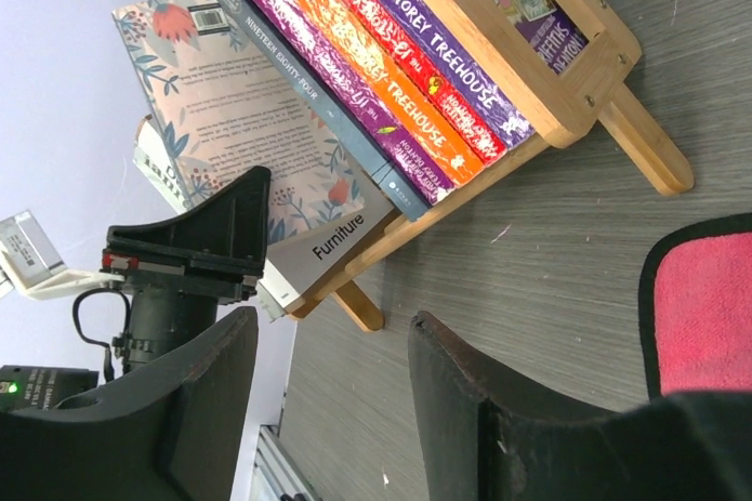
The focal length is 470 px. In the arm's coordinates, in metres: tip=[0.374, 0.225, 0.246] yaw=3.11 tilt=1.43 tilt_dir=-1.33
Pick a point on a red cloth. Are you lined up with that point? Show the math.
Red cloth: pixel (728, 282)
Where the gripper would land if lowered vertically: (706, 370)
Offset right in the picture ≈ 0.023 m
Offset up in the picture ≈ 0.043 m
Picture right, in the arm's axes = (cos(yaw), sin(yaw)) = (cos(3.11), sin(3.11)) = (-1.000, 0.032)
Picture up, in the arm's axes = (-sin(yaw), cos(yaw)) = (-0.032, -1.000)
Move = offset right · picture right + offset up · picture up = 0.023 · (-1.000, 0.032) + 0.043 · (-0.032, -1.000) = (-0.024, -0.042) m
Target = tip + move = (0.374, 0.225) + (-0.024, -0.042) = (0.350, 0.183) m
Distance to move = √((-0.024)² + (-0.042)²) = 0.048 m
Lined up (within 0.02 m)? 0.048 ≥ 0.02, so no
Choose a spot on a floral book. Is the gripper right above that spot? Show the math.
Floral book: pixel (235, 119)
Where the gripper would land if lowered vertically: (706, 370)
Offset right in the picture ≈ -0.156 m
Offset up in the picture ≈ 0.192 m
Picture right, in the arm's axes = (cos(yaw), sin(yaw)) = (cos(3.11), sin(3.11)) = (-1.000, 0.032)
Picture up, in the arm's axes = (-sin(yaw), cos(yaw)) = (-0.032, -1.000)
Move = offset right · picture right + offset up · picture up = -0.156 · (-1.000, 0.032) + 0.192 · (-0.032, -1.000) = (0.150, -0.197) m
Target = tip + move = (0.374, 0.225) + (0.150, -0.197) = (0.524, 0.028) m
Distance to move = √(0.150² + (-0.197)²) = 0.248 m
Lined up (within 0.02 m)? 0.248 ≥ 0.02, so no
